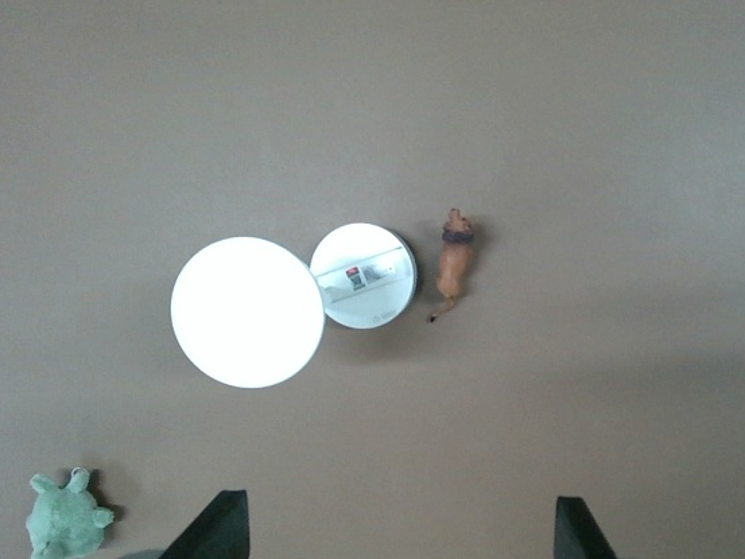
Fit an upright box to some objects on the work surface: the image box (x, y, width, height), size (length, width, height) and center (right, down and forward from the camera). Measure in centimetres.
1. brown lion figurine: [427, 209, 47, 114]; [12.4, 3.2, 7.4]; [8.6, -0.9, 56.7] cm

